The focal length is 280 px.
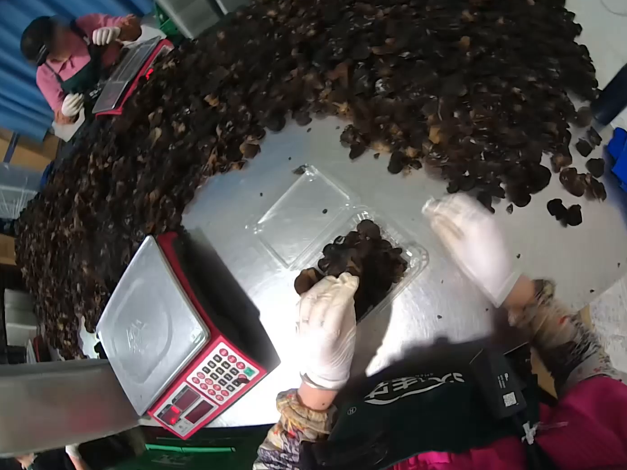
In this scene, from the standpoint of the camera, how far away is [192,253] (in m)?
0.526

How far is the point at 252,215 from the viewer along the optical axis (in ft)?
1.628

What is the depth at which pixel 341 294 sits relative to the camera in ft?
0.946

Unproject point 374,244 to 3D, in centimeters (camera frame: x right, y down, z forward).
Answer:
(8.9, 1.3, 40.1)

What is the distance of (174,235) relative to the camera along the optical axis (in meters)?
0.510

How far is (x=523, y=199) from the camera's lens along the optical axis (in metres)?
0.348

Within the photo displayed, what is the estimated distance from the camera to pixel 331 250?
0.407m

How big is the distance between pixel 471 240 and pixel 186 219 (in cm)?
52.9

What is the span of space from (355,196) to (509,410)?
37.0cm

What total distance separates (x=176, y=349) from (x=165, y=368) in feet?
0.167

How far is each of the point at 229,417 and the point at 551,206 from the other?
712 millimetres

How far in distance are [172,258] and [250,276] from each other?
14.7 cm

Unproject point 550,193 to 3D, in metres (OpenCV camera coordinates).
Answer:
(0.397, -0.076, 0.336)

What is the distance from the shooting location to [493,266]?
0.855ft

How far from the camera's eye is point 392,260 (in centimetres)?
37.6

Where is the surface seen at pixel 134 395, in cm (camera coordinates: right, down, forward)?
(-36.7, 31.1, 39.7)

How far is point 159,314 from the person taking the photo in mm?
397
